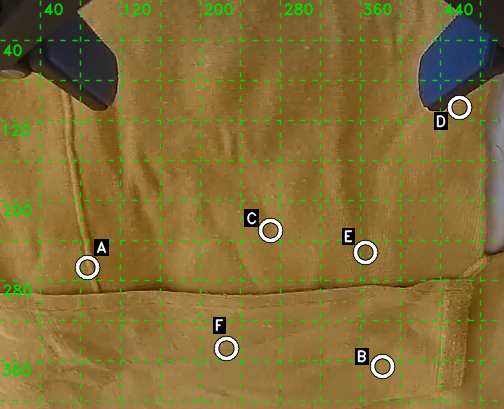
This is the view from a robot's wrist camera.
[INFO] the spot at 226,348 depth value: 0.273 m
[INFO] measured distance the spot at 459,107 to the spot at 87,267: 0.198 m
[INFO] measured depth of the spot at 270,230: 0.242 m
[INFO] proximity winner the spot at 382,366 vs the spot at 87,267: the spot at 87,267
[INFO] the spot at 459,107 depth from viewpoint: 0.225 m
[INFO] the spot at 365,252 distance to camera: 0.256 m
